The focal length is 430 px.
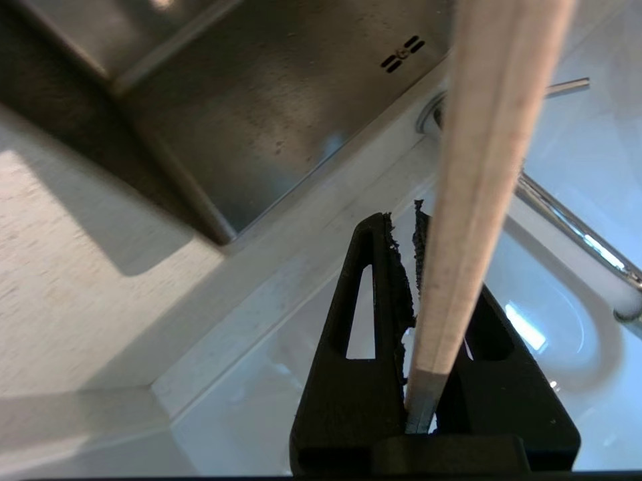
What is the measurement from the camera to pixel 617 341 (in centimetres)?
40.3

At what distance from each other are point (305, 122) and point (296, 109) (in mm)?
17

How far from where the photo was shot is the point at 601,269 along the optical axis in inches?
8.64

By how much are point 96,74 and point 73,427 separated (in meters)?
0.302

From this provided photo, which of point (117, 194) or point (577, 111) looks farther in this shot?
point (577, 111)

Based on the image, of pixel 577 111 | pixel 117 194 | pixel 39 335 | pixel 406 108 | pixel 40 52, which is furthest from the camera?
pixel 577 111

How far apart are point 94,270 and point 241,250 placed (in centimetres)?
13.5

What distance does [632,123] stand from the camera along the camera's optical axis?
0.459 m

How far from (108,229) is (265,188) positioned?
0.172m

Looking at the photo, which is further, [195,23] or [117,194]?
[195,23]

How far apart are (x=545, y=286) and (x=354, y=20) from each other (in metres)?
0.339

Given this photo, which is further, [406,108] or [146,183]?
[406,108]

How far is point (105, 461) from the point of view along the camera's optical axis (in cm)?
34.8

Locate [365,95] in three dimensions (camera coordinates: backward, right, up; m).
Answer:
(-0.412, 0.043, 0.140)

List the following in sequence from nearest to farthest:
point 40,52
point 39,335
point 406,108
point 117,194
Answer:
1. point 117,194
2. point 39,335
3. point 40,52
4. point 406,108

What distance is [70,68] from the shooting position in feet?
1.267

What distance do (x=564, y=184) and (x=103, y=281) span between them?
44.9 centimetres

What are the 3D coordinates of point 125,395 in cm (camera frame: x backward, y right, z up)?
(-40.9, -17.9, -14.2)

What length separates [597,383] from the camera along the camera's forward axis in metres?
0.397

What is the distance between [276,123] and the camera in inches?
16.38

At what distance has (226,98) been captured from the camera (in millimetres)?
428

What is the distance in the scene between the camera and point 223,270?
383mm

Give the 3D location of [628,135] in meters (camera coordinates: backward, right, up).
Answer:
(-0.456, 0.351, 0.120)
